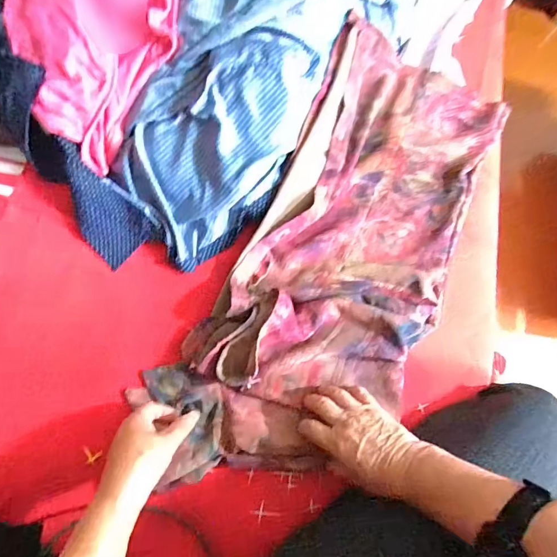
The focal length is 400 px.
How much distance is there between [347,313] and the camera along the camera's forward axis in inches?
20.69

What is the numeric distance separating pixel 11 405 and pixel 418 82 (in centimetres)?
74.4

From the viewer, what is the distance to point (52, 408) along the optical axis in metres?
0.53

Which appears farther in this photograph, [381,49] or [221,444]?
[381,49]

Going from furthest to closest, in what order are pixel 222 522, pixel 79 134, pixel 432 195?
1. pixel 432 195
2. pixel 79 134
3. pixel 222 522

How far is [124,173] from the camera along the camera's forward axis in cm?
55.9

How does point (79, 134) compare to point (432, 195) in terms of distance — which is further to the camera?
point (432, 195)

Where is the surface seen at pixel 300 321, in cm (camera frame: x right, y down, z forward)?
(2.9, 5.5, 52.4)

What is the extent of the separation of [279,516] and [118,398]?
25.4cm

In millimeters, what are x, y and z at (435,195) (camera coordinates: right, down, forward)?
(237, -125, 604)

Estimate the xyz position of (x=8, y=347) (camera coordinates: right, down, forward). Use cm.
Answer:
(-36.0, 9.2, 53.7)

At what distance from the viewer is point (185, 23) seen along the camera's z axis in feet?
1.89

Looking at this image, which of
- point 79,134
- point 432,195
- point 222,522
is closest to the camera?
point 222,522

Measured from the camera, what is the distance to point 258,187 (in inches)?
21.74

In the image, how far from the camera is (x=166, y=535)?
492 mm

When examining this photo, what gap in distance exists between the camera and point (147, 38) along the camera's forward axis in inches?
22.21

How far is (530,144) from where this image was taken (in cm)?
140.2

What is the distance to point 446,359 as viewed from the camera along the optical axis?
555 millimetres

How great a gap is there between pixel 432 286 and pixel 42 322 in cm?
53.7

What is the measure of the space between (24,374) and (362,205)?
0.52 m

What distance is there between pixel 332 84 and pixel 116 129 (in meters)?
0.31

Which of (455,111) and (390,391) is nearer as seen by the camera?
(390,391)

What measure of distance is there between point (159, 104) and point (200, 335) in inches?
12.64
